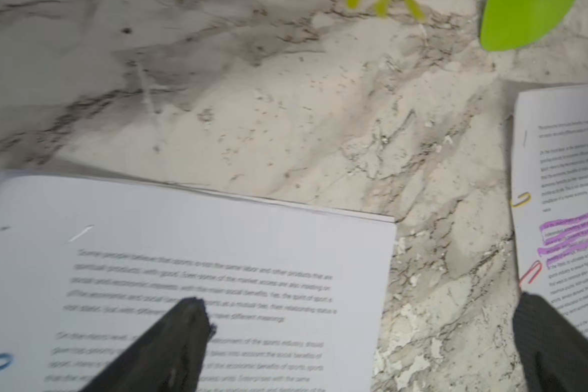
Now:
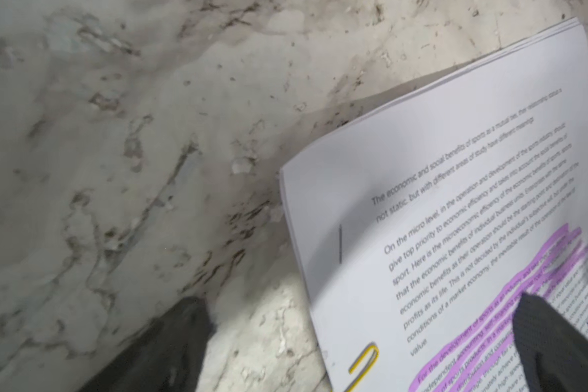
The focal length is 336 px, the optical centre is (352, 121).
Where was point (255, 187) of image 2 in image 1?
[432, 134]
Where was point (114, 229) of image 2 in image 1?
[385, 135]
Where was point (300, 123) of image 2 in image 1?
[453, 111]
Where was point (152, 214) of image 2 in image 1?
[397, 133]
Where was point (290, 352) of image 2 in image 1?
[436, 213]
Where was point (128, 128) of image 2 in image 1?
[395, 99]
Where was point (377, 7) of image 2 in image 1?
[493, 64]
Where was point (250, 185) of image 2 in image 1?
[430, 133]
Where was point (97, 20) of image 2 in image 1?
[391, 58]
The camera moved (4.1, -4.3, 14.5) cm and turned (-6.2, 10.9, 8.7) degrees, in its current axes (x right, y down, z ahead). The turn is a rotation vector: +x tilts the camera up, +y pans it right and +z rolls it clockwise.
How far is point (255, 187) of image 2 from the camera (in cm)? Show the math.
In image 1: (432, 134)
Lens distortion: small
With the camera's turn undone = (432, 134) rotated by (6.2, -10.9, -8.7) degrees = (365, 91)
Parallax in x = 365 - 255 = 110 px
Pixels from centre = 365 - 352 = 13 px
Depth = (focal length * move right - pixels from centre * move ahead) / parallax = (336 * 4.1 - 13 * 14.5) / 110 = (1377.6 - 188.5) / 110 = 1189.1 / 110 = 10.8 cm
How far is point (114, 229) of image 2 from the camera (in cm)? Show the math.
In image 1: (385, 135)
Lens distortion: small, but non-square pixels can throw off triangulation
Depth ≈ 8.8 cm
